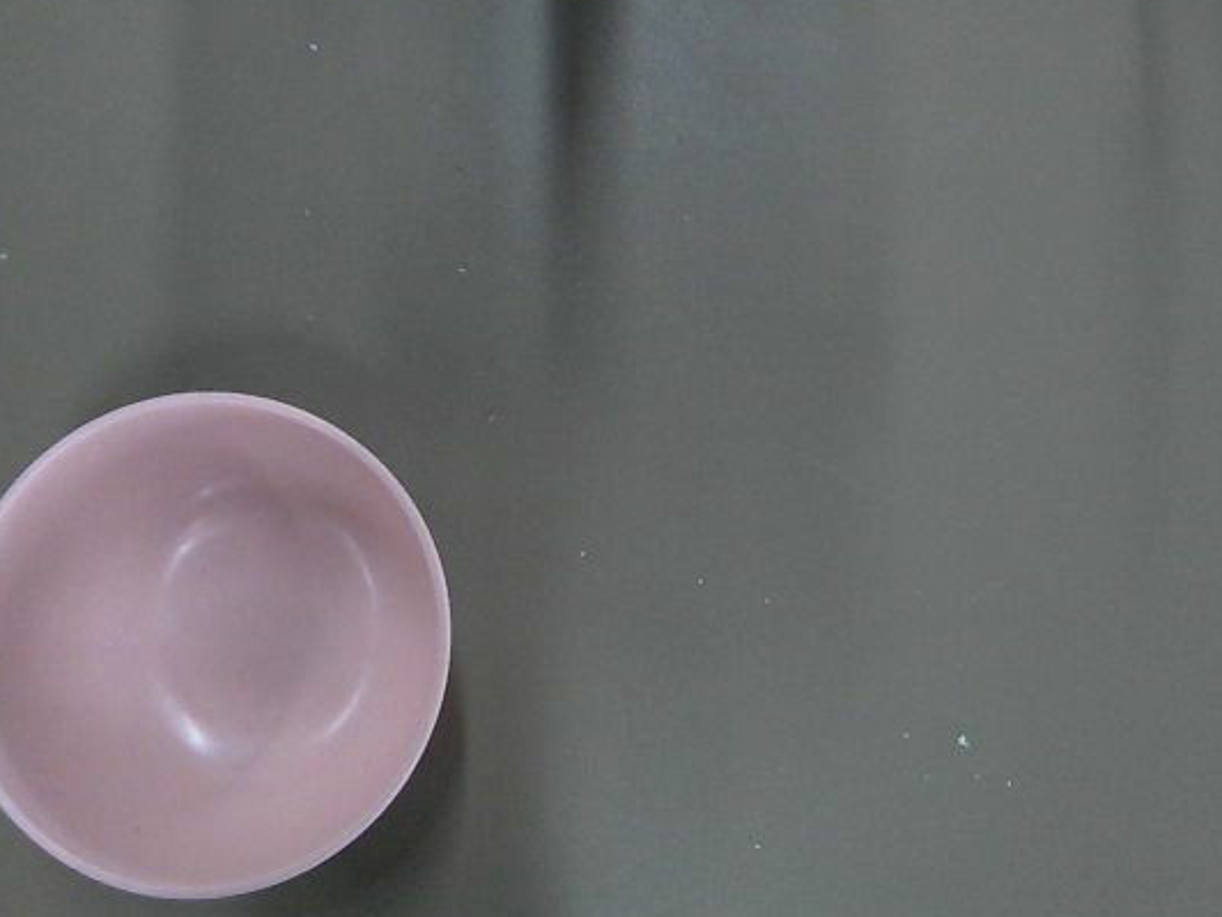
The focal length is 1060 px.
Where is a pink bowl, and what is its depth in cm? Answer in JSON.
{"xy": [200, 637], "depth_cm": 33.8}
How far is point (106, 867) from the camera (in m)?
0.28
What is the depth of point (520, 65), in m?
0.36
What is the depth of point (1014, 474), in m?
0.35
